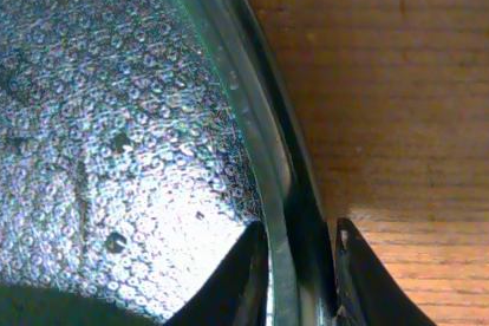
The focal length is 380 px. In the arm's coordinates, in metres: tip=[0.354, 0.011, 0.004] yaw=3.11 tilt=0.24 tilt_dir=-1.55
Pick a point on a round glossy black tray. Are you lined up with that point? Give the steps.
Round glossy black tray: pixel (60, 78)
Where the gripper would land: (291, 252)
Gap right in the image ≈ -0.059 m
Gap up in the image ≈ 0.042 m
Image right, in the arm's axes = (cos(yaw), sin(yaw)) = (cos(3.11), sin(3.11)) = (-1.000, 0.032)
Image up, in the arm's axes = (-sin(yaw), cos(yaw)) = (-0.032, -1.000)
Move = gap right · image right + gap up · image up = -0.059 · (-1.000, 0.032) + 0.042 · (-0.032, -1.000) = (0.058, -0.044) m
New position = tip + move = (0.354, 0.011) + (0.058, -0.044) = (0.412, -0.033) m
Distance to move = √(0.058² + (-0.044)²) = 0.073 m
Lined up (within 0.02 m)? 0.073 ≥ 0.02, so no
